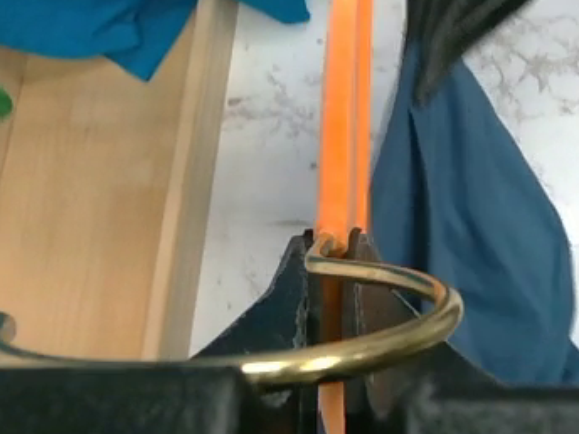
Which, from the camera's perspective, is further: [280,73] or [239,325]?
[280,73]

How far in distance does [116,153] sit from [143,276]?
0.398ft

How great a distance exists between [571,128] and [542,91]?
4.0 centimetres

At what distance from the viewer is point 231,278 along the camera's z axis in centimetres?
57.5

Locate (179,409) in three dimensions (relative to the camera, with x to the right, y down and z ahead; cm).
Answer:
(-0.6, 1.0, 3.5)

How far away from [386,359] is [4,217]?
63.3 centimetres

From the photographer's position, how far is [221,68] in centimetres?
60.2

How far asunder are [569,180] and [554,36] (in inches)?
5.05

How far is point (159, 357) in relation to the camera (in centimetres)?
52.8

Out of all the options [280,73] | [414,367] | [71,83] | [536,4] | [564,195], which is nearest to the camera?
[414,367]

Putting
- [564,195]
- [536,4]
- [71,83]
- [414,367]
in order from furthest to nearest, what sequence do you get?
[71,83] → [536,4] → [564,195] → [414,367]

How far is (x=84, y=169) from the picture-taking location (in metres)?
0.63

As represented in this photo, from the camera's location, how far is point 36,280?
0.62 m

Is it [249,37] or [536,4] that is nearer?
[536,4]

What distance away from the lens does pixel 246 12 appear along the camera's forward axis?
627mm

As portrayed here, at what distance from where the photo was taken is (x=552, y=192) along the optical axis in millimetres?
512

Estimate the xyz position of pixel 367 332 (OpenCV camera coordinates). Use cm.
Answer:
(1.1, 1.6, 9.5)

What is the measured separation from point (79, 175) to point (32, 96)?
106mm

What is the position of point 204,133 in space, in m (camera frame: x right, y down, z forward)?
(-0.073, -0.073, 0.580)

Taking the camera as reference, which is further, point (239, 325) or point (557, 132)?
point (557, 132)

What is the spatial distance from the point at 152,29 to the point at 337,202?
55.2 centimetres

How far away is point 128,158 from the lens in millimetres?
623

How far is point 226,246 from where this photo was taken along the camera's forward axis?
58.2cm
